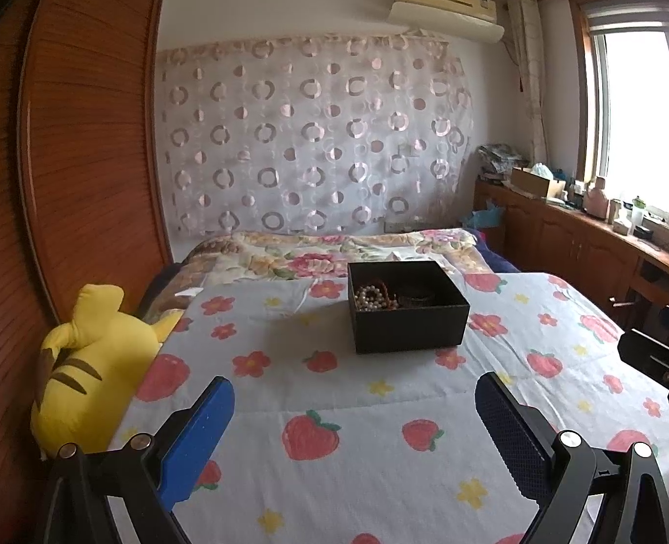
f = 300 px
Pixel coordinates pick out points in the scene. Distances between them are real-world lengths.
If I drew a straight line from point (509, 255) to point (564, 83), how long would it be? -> Roughly 1401 millimeters
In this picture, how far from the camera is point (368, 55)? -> Roughly 1704 millimeters
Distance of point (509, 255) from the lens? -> Roughly 1806 millimeters
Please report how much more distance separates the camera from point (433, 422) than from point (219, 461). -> Roughly 33 millimeters
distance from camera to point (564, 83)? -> Roughly 1329 millimeters
